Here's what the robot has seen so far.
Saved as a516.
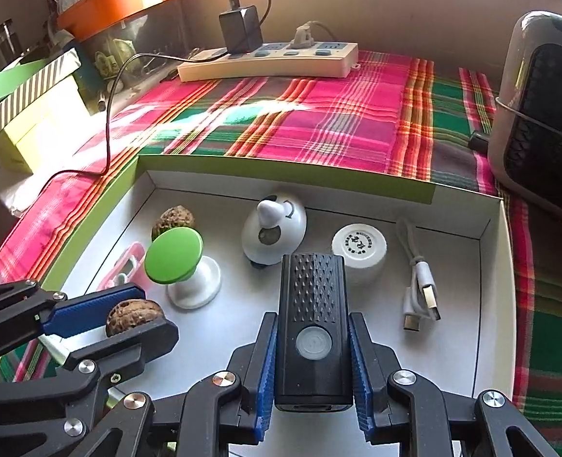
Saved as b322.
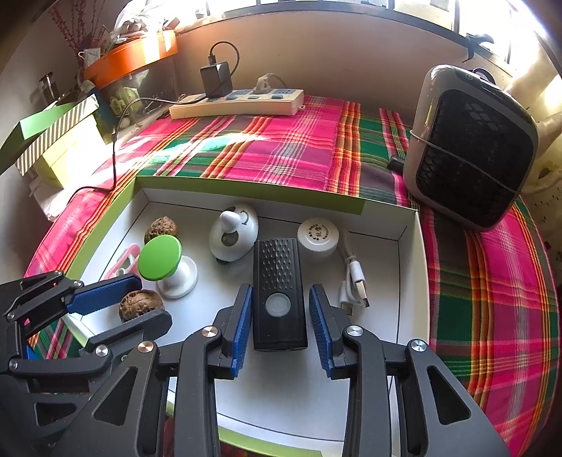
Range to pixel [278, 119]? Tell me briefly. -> The depth at pixel [278, 119] is 0.287 m.
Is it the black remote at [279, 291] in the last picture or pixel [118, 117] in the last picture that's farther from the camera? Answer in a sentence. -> Given the black remote at [279, 291] in the last picture and pixel [118, 117] in the last picture, the farther one from the lens is pixel [118, 117] in the last picture.
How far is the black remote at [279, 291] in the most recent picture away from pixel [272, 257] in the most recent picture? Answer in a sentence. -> distance from the black remote at [279, 291] in the most recent picture to pixel [272, 257] in the most recent picture is roughly 0.021 m
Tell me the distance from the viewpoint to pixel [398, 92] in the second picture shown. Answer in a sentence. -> From where the picture was taken, pixel [398, 92] in the second picture shown is about 0.313 m away.
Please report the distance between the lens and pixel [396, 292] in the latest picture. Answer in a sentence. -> By my estimate, pixel [396, 292] in the latest picture is 0.124 m from the camera.
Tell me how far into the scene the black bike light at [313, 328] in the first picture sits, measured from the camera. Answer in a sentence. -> Relative to the camera, the black bike light at [313, 328] in the first picture sits at a depth of 0.104 m.
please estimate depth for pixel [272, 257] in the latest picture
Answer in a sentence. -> The estimated depth of pixel [272, 257] in the latest picture from the camera is 0.122 m.
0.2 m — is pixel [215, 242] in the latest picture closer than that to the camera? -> Yes.
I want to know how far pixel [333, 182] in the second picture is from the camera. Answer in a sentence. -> The camera's distance to pixel [333, 182] in the second picture comes out to 0.194 m.
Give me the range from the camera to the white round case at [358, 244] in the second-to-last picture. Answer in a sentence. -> The white round case at [358, 244] in the second-to-last picture lies at roughly 0.138 m from the camera.
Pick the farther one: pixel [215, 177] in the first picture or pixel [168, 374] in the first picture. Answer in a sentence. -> Comparing pixel [215, 177] in the first picture with pixel [168, 374] in the first picture, the object at greater depth is pixel [215, 177] in the first picture.
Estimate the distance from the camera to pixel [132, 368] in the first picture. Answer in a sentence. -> Pixel [132, 368] in the first picture lies at roughly 0.100 m from the camera.
